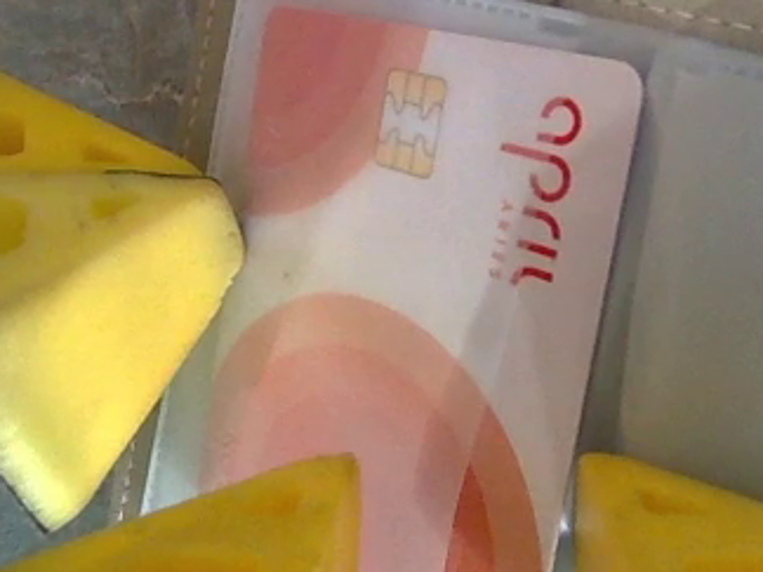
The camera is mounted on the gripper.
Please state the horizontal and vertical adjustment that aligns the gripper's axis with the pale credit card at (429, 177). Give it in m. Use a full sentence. The in-plane displacement from the gripper axis to the pale credit card at (429, 177) amounts to 0.005 m to the left and 0.025 m up.
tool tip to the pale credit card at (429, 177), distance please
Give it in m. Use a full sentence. The pale credit card at (429, 177) lies roughly 0.034 m from the fingertips.
